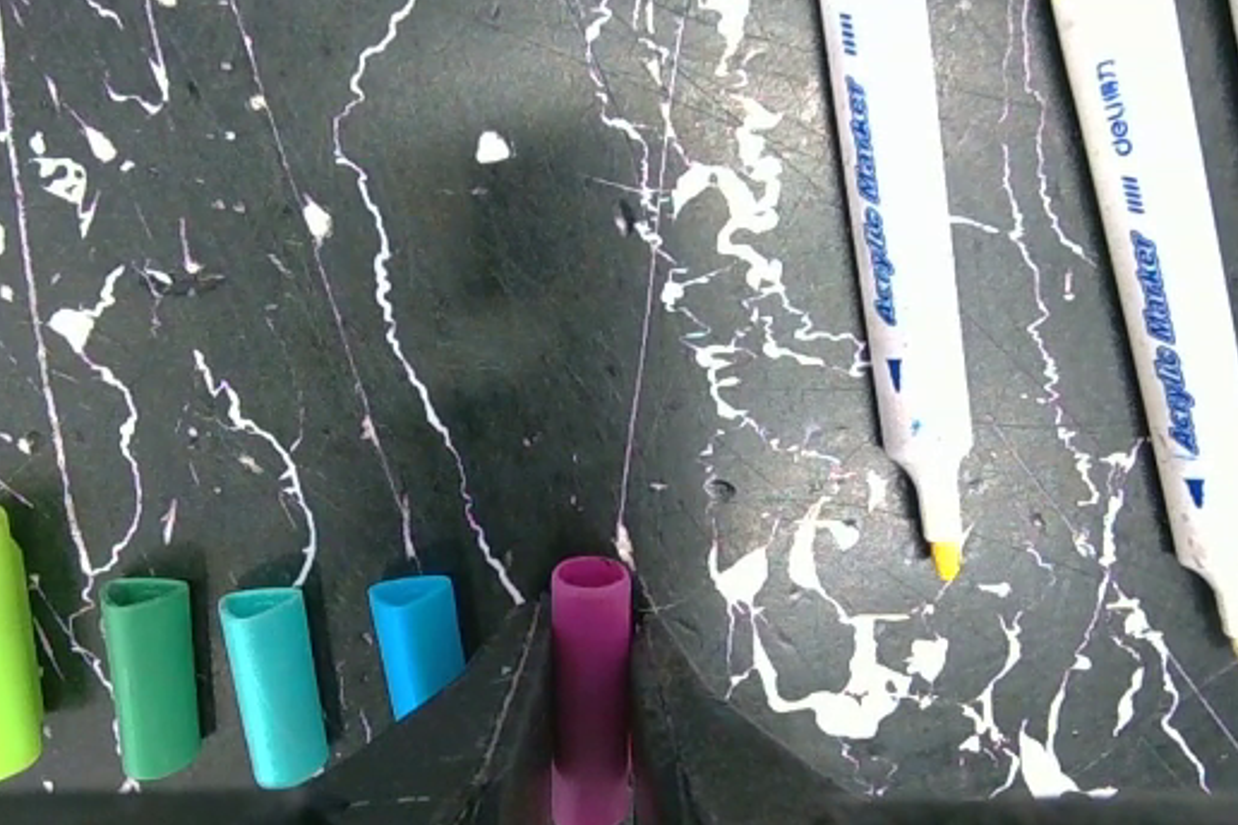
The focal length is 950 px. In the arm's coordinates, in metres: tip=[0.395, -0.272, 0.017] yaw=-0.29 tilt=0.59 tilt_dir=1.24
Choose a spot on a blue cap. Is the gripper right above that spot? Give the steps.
Blue cap: pixel (413, 612)
Spot straight below the gripper: (590, 629)
Offset right in the image ≈ -0.026 m
Offset up in the image ≈ 0.006 m
Image right, in the arm's axes = (cos(yaw), sin(yaw)) = (cos(-0.29), sin(-0.29)) = (0.958, -0.286)
Image up, in the arm's axes = (-sin(yaw), cos(yaw)) = (0.286, 0.958)
Move = offset right × image right + offset up × image up = -0.026 × (0.958, -0.286) + 0.006 × (0.286, 0.958) = (-0.023, 0.013) m
New position = tip + move = (0.395, -0.272) + (-0.023, 0.013) = (0.372, -0.259) m
Distance to move = √((-0.023)² + 0.013²) = 0.026 m
Lined up (within 0.02 m)? 0.026 ≥ 0.02, so no
